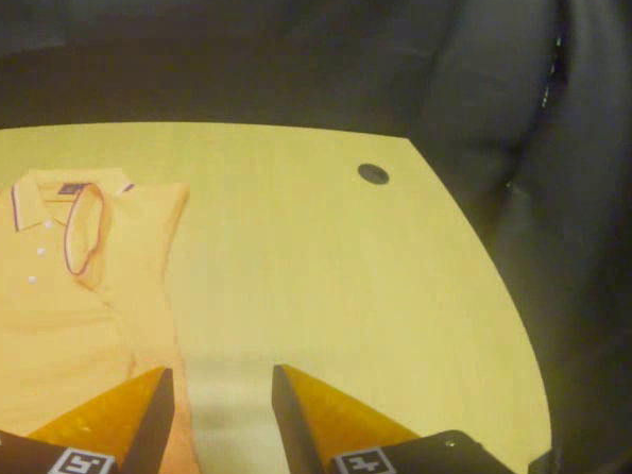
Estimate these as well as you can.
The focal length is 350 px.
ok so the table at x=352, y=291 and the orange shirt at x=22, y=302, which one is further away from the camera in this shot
table

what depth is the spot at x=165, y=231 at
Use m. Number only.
0.368

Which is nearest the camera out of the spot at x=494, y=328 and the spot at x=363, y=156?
spot at x=494, y=328

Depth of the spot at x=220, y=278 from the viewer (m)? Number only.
0.345

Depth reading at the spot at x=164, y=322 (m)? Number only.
0.283

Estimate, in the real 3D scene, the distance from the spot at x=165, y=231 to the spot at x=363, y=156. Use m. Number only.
0.395

